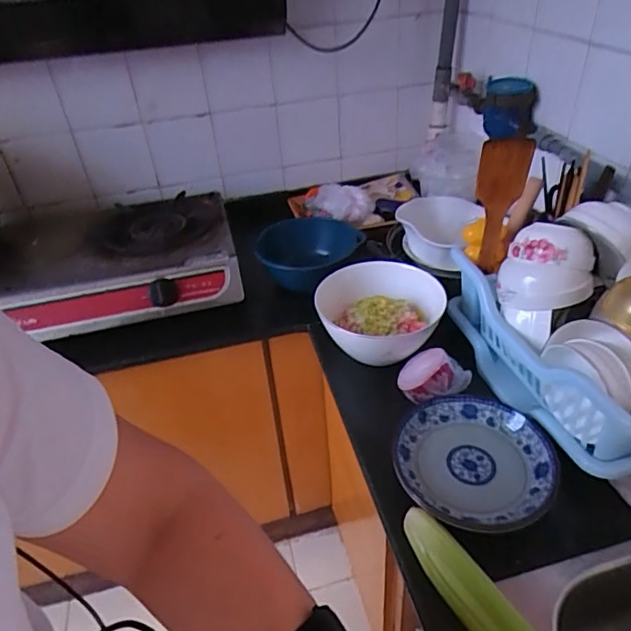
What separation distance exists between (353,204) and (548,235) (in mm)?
609

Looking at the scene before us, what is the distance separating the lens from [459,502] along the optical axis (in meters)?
0.631

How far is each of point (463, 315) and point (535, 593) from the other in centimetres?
45.0

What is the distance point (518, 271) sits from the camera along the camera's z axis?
2.404ft

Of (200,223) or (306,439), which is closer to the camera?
(200,223)

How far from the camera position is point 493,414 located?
716 millimetres

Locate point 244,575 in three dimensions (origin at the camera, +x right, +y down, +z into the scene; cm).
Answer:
(-4.4, 15.9, 31.1)

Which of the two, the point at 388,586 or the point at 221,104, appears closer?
the point at 388,586

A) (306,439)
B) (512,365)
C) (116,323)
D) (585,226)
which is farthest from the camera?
(306,439)

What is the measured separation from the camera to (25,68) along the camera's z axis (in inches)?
46.41

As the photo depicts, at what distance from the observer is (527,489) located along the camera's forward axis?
62.9 cm

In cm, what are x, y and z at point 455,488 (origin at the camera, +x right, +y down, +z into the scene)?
(17.8, 22.1, 64.9)

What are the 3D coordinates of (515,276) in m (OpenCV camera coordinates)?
(0.290, -0.056, 0.736)

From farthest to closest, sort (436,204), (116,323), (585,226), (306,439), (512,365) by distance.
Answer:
1. (306,439)
2. (436,204)
3. (116,323)
4. (512,365)
5. (585,226)

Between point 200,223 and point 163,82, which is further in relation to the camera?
point 163,82

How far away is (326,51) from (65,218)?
0.743 metres

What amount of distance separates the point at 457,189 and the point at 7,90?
1091mm

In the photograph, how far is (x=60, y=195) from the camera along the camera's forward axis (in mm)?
1268

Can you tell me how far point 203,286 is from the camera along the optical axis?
0.997 metres

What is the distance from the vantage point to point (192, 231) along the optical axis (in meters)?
1.121

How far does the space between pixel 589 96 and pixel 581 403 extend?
0.588 metres

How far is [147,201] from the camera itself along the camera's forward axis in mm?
1344

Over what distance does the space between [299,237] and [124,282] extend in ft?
1.334
